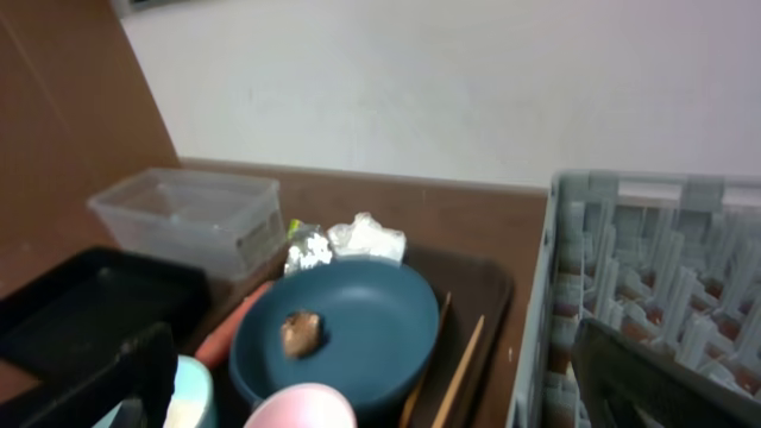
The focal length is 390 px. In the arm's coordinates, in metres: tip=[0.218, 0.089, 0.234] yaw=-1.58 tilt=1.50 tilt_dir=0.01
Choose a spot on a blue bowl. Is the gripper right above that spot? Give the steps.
Blue bowl: pixel (371, 296)
Where the gripper would land: below the picture
Gap right in the picture ≈ -0.049 m
Gap up in the picture ≈ 0.281 m
Picture right, in the arm's axes = (cos(yaw), sin(yaw)) = (cos(-1.58), sin(-1.58)) = (-0.009, -1.000)
Picture up, in the arm's axes = (-sin(yaw), cos(yaw)) = (1.000, -0.009)
Move = gap right × picture right + gap up × picture up = -0.049 × (-0.009, -1.000) + 0.281 × (1.000, -0.009) = (0.281, 0.046) m
Target = tip + move = (0.218, 0.089) + (0.281, 0.046) = (0.499, 0.135) m
Length of the move = √(0.281² + 0.046²) = 0.285 m
Lined up (within 0.02 m)? 0.285 ≥ 0.02, so no
